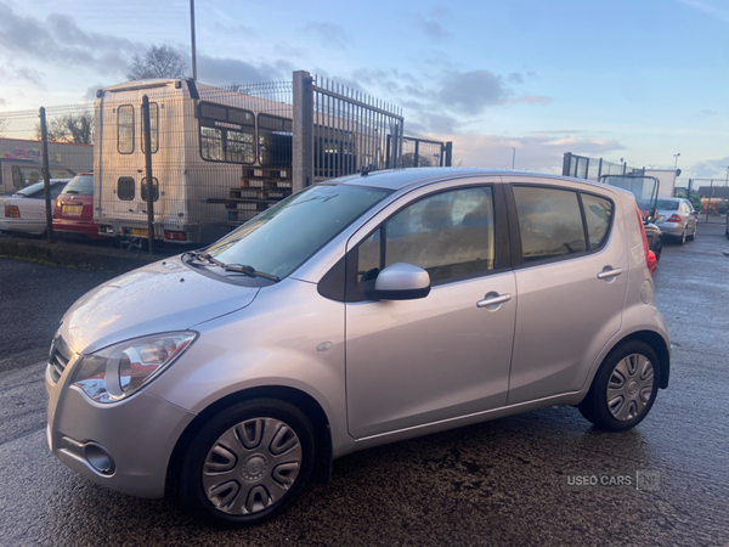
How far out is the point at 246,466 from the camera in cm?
262

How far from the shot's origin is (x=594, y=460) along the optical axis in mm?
3473

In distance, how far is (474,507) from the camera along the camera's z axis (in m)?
2.94

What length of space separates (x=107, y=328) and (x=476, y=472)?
7.29 feet

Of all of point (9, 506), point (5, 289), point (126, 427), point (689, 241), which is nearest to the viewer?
point (126, 427)

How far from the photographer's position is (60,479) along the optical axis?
10.3ft

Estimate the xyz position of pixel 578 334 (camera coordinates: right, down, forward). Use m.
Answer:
(1.37, 0.39, 3.51)

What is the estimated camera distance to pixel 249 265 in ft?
10.4

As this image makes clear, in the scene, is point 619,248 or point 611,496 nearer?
point 611,496

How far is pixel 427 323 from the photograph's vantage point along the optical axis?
2965 millimetres

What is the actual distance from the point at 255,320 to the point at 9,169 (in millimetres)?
19463

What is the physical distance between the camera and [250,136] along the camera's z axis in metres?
11.4

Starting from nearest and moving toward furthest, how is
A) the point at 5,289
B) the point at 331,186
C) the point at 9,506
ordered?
the point at 9,506 → the point at 331,186 → the point at 5,289

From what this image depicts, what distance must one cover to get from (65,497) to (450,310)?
232 centimetres

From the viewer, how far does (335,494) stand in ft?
9.98

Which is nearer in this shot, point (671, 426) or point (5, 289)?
point (671, 426)

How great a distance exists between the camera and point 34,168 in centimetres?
1703

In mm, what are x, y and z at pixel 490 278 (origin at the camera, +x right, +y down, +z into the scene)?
(741, 32, 3236)

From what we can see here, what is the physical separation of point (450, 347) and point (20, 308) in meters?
6.34

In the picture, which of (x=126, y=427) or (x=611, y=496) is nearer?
(x=126, y=427)

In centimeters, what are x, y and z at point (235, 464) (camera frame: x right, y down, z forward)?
(-61, 90, 259)

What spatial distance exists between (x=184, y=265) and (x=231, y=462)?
1366 mm

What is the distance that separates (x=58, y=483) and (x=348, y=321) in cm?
192
